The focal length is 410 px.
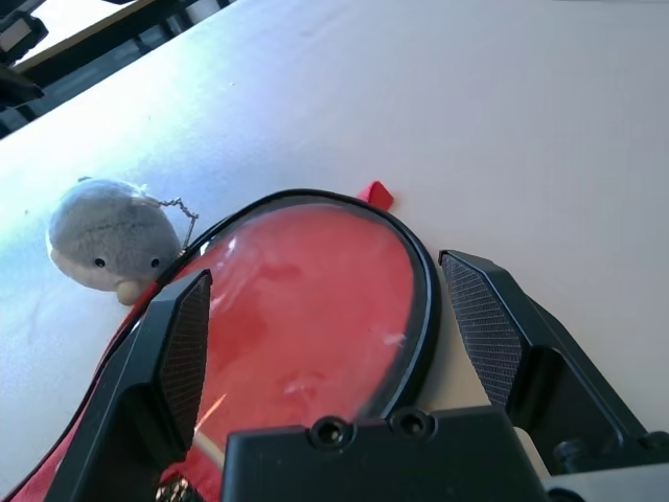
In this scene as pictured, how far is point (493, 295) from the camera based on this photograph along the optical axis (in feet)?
0.319

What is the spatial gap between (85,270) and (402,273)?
7.45 inches

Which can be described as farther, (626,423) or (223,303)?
(223,303)

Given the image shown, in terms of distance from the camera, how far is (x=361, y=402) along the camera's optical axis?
0.177 metres

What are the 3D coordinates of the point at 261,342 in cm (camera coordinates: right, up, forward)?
(-3.4, -4.7, 21.1)

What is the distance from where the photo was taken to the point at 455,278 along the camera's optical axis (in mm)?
123

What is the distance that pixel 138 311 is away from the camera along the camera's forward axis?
0.814ft

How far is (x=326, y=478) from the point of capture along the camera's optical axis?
5.6 cm

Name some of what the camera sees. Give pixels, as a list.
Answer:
- thin chain [184,208]

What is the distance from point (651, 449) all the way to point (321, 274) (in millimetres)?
172

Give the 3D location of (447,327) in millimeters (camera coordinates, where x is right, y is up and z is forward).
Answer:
(55, -36, 191)

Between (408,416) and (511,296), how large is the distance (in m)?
0.045

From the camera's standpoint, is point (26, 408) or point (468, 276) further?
point (26, 408)

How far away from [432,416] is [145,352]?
0.203 feet

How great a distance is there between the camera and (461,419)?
6.3 centimetres

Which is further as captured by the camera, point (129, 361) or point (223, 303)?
point (223, 303)

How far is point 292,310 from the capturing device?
0.216 m

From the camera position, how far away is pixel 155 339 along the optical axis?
94mm
